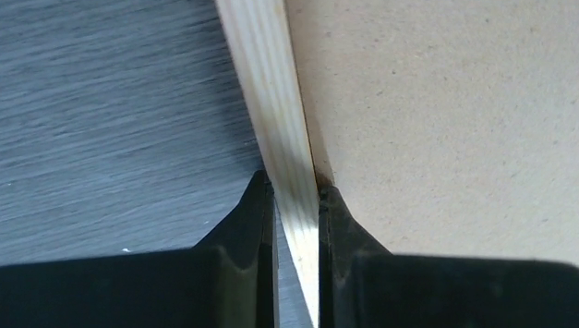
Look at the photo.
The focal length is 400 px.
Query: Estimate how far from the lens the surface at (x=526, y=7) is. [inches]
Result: 4.5 inches
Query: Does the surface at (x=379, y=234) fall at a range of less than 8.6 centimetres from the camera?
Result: no
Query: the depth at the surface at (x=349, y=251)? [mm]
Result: 83 millimetres
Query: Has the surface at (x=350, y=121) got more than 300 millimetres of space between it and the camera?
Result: no
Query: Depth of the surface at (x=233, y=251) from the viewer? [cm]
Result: 8.3 centimetres
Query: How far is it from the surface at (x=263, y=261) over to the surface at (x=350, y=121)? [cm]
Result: 7.3 centimetres
